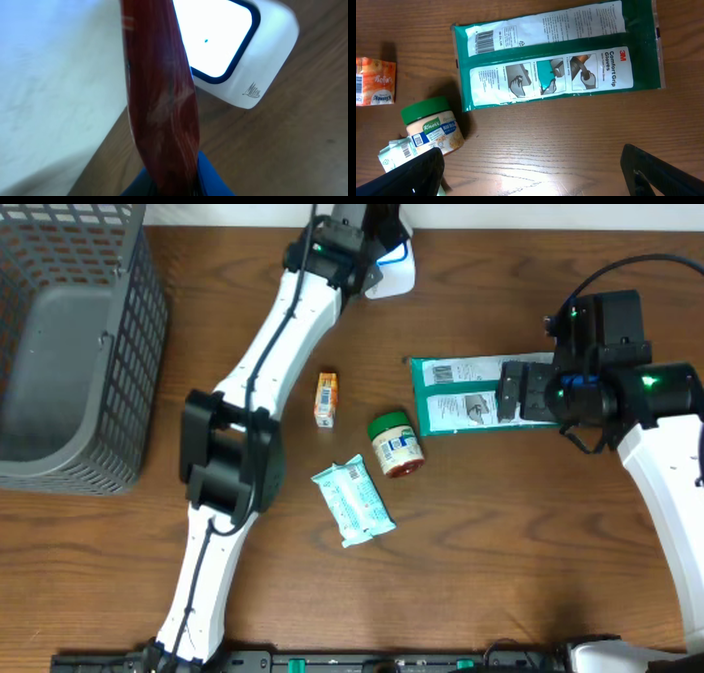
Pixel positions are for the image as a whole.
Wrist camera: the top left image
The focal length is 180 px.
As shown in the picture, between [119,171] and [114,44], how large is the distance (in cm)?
22.4

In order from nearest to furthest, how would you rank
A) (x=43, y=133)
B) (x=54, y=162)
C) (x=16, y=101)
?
(x=16, y=101) < (x=43, y=133) < (x=54, y=162)

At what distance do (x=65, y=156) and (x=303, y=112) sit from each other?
369mm

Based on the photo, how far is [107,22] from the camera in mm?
192

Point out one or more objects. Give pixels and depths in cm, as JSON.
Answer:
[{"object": "white scanner", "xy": [238, 49], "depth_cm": 14.4}, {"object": "dark red packet", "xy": [160, 109], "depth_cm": 6.2}]

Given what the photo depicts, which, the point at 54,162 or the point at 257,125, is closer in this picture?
the point at 257,125

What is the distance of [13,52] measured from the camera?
0.159 meters

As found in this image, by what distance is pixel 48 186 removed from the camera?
357 mm

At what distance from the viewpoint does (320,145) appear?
16.5 centimetres

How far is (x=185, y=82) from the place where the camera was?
6.5 centimetres

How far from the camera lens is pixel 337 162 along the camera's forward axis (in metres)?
0.158

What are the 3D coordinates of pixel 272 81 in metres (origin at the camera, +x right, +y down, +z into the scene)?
(0.105, -0.018, 0.190)

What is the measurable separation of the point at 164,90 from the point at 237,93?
10.8cm

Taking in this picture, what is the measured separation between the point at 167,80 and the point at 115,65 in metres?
0.200

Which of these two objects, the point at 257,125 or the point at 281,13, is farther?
the point at 257,125

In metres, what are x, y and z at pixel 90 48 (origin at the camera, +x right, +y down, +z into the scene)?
(-0.098, -0.057, 0.201)

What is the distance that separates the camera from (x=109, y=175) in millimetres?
333

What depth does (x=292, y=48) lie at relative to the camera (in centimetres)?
18.1
